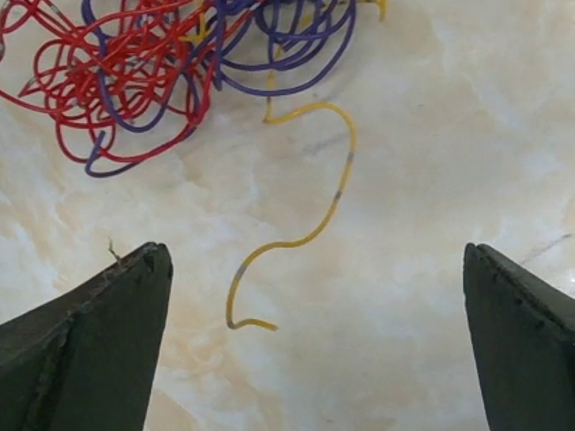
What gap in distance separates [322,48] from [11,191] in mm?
162

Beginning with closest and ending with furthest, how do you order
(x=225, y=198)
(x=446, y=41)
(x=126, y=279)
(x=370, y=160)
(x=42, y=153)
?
1. (x=126, y=279)
2. (x=446, y=41)
3. (x=370, y=160)
4. (x=225, y=198)
5. (x=42, y=153)

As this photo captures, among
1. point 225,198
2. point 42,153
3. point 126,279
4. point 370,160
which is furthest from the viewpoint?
point 42,153

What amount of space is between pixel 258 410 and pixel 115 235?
98 millimetres

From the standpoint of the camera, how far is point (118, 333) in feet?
0.370

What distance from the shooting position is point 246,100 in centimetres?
22.8

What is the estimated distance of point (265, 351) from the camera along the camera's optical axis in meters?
0.258

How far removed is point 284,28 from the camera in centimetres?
21.4

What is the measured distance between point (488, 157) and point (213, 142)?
0.105 metres

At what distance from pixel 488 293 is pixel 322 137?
0.108 m

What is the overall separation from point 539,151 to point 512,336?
10.4cm

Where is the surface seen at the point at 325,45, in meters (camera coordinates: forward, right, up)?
(0.212, 0.013, 0.060)

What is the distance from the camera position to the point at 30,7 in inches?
9.72

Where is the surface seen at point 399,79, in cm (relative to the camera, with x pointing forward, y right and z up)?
(20.6, 3.9, 4.7)

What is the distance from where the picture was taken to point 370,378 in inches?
9.60

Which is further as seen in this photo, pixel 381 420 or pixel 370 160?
pixel 381 420

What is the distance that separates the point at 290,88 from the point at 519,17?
0.082m

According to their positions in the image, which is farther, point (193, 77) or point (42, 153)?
point (42, 153)

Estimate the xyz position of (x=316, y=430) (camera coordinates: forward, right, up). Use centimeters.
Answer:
(26.0, 1.3, -9.1)

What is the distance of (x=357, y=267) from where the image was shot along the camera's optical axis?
0.762 ft

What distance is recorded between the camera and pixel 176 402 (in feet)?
0.928

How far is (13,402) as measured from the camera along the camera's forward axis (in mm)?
77

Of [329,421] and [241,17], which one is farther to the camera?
[329,421]
